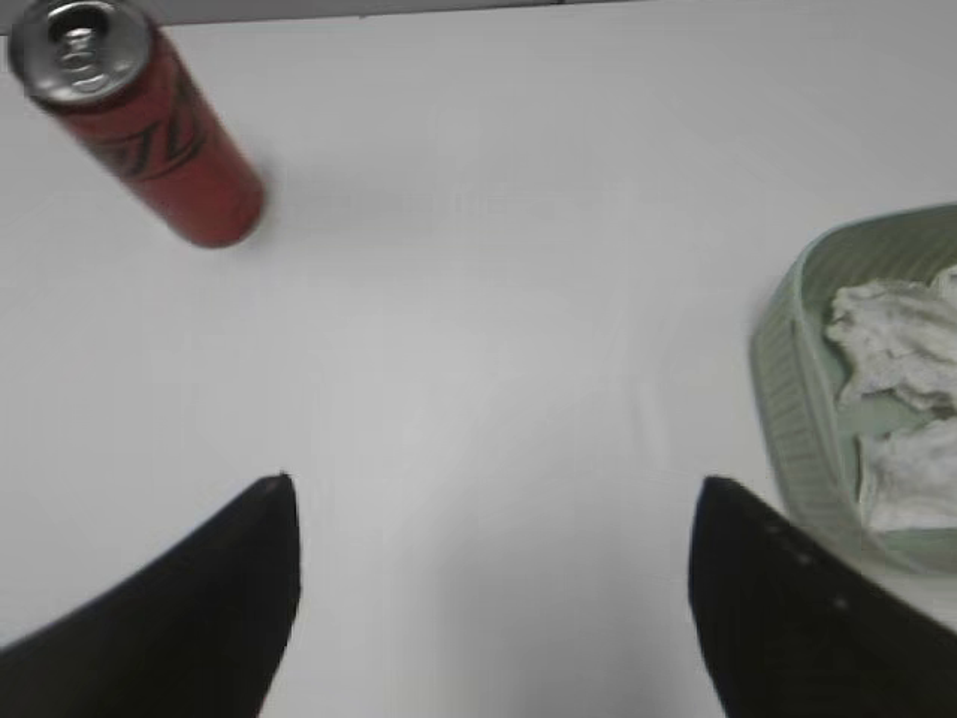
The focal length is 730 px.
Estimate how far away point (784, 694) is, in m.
0.087
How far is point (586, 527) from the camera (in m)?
0.353
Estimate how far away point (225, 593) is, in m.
0.090
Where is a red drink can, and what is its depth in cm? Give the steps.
Position in the image: (91, 60)
Endpoints: (101, 161), (184, 69)
Span in pixels = sqrt((184 - 101)^2 + (161 - 69)^2) = 124 px
True span: about 4.8 cm
Distance from the camera = focal length * true span / span in pixels = 730 * 4.8 / 124 = 28.3 cm
